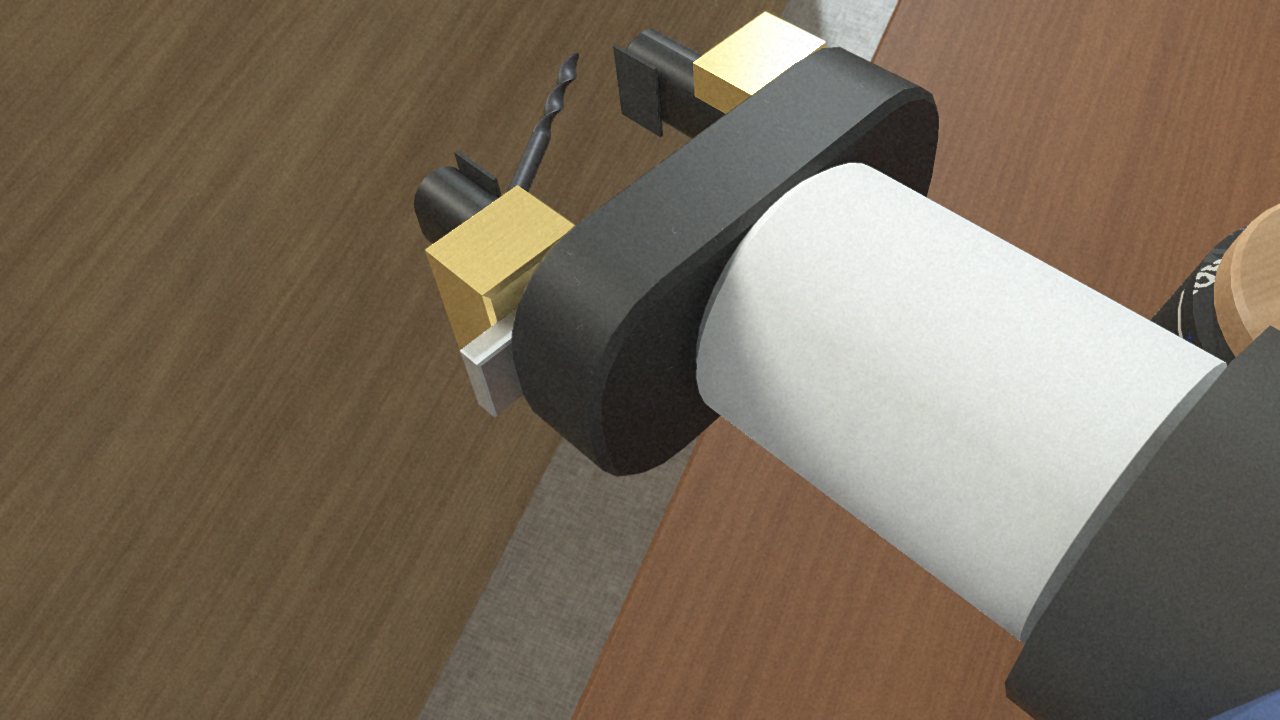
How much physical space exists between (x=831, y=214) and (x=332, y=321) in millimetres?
506

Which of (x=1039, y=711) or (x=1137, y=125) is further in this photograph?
(x=1137, y=125)

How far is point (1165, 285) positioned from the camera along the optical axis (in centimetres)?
46.9

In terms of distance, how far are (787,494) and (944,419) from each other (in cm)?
25.5

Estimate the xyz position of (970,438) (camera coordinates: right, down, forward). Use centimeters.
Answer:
(5.1, 1.2, 17.0)

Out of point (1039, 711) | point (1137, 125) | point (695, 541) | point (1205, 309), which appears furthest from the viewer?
point (1137, 125)

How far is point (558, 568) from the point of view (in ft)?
4.20

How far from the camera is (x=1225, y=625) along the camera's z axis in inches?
5.60

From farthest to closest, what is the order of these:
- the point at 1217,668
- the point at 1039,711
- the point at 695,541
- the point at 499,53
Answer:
the point at 499,53
the point at 695,541
the point at 1039,711
the point at 1217,668

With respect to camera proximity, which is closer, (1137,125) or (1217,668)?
(1217,668)

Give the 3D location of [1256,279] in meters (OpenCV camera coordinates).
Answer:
(0.192, -0.025, 0.340)

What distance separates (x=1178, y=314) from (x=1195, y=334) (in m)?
0.02

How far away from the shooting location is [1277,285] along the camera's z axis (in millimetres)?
339

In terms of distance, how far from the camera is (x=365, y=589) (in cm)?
88.3

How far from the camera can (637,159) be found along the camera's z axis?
118.3 cm

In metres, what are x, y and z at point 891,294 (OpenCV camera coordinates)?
(0.042, -0.011, 0.182)

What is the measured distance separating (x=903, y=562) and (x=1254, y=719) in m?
0.28

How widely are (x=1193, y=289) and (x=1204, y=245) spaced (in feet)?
0.44

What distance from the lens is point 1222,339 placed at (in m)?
0.35

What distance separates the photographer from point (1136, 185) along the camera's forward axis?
1.616 ft

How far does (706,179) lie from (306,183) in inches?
16.08

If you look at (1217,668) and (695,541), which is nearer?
(1217,668)

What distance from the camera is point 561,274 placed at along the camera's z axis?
0.641 ft
